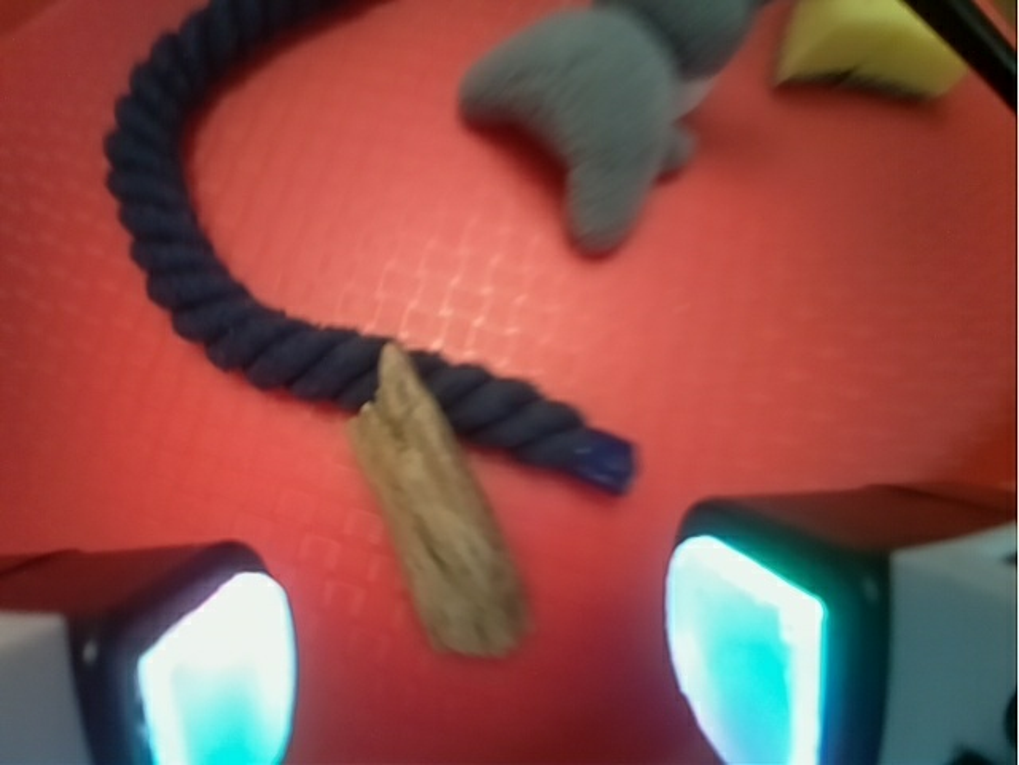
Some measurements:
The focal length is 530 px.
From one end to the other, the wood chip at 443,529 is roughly 6 cm.
